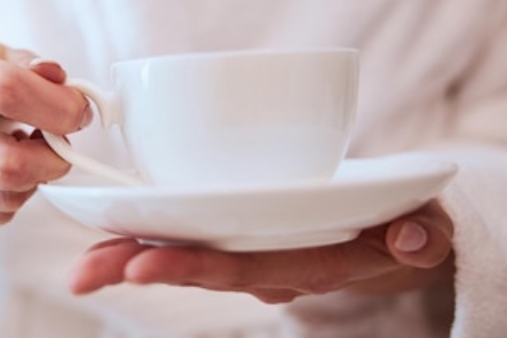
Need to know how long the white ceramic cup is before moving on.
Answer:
Around 123 mm
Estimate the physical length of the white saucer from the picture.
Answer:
Around 138 mm
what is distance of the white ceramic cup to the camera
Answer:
Around 537 mm
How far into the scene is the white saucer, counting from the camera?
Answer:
Around 472 mm
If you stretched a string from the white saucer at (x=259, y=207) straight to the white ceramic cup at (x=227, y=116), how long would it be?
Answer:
Around 73 mm
